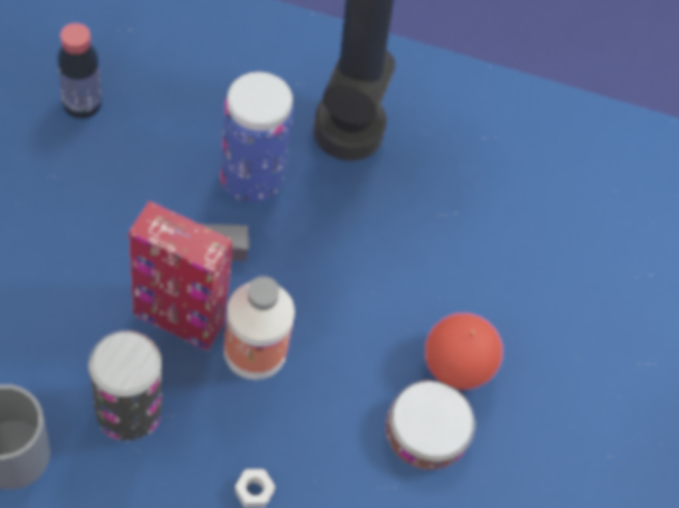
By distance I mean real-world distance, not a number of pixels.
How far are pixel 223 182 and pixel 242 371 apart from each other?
0.230 metres

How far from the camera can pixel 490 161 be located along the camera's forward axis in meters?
1.435

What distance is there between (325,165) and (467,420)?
0.348 meters

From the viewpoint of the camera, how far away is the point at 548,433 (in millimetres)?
1274

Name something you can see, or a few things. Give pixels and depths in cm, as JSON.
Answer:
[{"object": "box", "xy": [178, 275], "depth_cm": 116.0}, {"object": "bottle", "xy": [78, 74], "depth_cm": 132.5}, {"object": "mug", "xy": [0, 433], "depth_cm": 119.5}, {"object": "can", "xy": [430, 425], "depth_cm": 122.4}]

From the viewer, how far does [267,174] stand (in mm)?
1321

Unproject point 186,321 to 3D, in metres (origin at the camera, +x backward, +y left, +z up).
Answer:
(-1.236, 0.155, -0.068)

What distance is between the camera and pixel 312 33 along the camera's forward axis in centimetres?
149.8

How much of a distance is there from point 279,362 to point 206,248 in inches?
6.96

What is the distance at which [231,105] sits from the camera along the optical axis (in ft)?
4.086

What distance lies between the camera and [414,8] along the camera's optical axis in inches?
99.14

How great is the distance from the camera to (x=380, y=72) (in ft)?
4.301

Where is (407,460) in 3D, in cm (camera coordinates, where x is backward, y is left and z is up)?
(-122.9, -6.7, -20.6)

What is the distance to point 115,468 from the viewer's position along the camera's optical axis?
1196 millimetres
